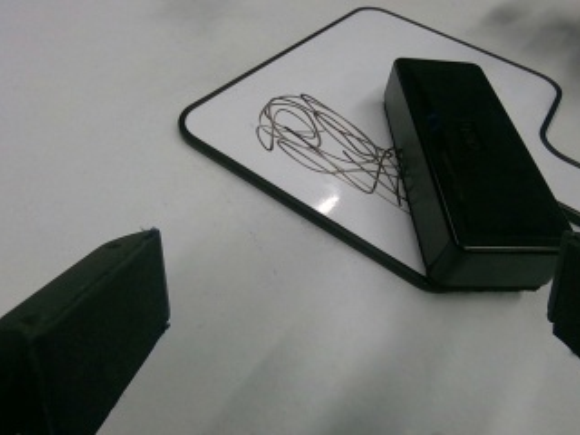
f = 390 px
Of the surface at (104, 272) and the scribble at (328, 140), the one in front from the camera's view is the surface at (104, 272).
The distance from the camera to the eraser at (468, 171) is 15 cm.
Comparing the surface at (182, 292) with the surface at (58, 51), the nearer to the camera is the surface at (182, 292).
Out of the surface at (562, 348) and the surface at (102, 67), closest to the camera is the surface at (562, 348).
The nearer to the camera, of the surface at (247, 412) and the surface at (557, 120), is the surface at (247, 412).
Measured point to point, the surface at (557, 120) and the scribble at (328, 140) are 15 cm apart.
